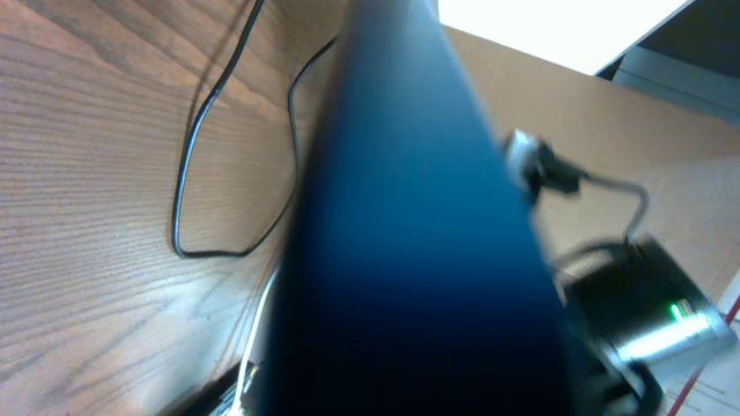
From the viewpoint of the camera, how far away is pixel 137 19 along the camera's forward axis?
19.3cm

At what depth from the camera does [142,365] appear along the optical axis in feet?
1.134

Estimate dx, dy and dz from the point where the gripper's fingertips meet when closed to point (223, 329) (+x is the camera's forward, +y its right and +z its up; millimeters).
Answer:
(398, -196, -126)

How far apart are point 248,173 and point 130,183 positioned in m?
0.142

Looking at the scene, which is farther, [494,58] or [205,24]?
[494,58]

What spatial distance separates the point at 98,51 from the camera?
18.2 cm

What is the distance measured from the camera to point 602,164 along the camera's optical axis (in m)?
0.804

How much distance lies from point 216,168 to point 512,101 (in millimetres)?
722

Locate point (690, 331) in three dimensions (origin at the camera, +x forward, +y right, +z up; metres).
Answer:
(0.199, 0.170, -0.066)

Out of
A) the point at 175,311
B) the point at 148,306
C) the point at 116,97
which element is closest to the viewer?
the point at 116,97

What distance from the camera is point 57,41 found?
16.3 cm

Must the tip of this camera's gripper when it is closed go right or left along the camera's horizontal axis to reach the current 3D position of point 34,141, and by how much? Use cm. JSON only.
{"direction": "left", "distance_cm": 15.6}

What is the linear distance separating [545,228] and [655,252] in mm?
673

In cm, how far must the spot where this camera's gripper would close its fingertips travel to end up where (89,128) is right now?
19.4

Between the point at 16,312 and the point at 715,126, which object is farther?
the point at 715,126

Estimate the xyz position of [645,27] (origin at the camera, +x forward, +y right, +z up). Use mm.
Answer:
(573, 420, 280)

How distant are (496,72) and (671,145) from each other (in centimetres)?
38.9

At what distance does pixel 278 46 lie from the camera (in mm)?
327

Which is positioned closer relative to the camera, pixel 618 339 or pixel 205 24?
pixel 618 339

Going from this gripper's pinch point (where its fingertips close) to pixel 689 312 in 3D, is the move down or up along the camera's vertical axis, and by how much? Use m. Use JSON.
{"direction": "down", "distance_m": 0.021}

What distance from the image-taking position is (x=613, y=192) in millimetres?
800

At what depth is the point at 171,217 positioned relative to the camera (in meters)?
0.292

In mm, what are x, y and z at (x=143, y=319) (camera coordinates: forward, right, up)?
(316, -194, -94)

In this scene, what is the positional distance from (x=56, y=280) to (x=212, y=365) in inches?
13.47

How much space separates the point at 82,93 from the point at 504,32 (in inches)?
31.38

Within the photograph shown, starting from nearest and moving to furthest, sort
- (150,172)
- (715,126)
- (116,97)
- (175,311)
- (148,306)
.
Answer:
(116,97), (150,172), (148,306), (175,311), (715,126)

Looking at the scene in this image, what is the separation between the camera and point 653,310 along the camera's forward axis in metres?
0.201
